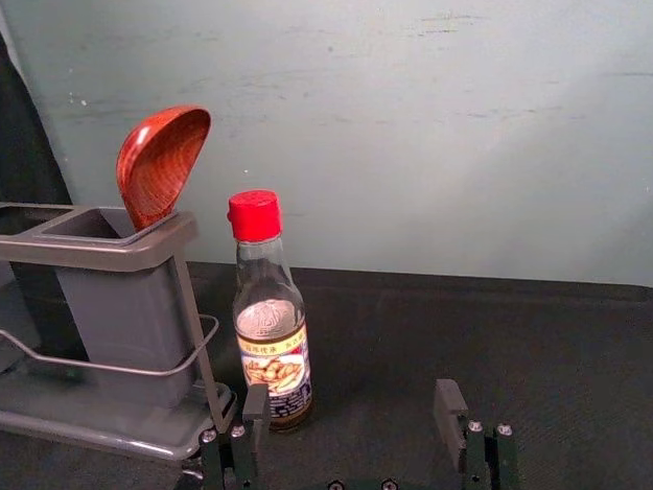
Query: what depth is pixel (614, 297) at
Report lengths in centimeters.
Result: 43.0
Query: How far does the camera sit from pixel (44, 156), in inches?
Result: 32.8
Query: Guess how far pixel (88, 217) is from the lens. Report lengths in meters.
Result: 0.258
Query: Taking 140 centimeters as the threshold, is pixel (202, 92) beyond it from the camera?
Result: no
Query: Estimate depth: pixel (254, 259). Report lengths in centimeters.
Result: 27.1
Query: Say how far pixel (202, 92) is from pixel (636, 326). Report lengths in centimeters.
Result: 73.3
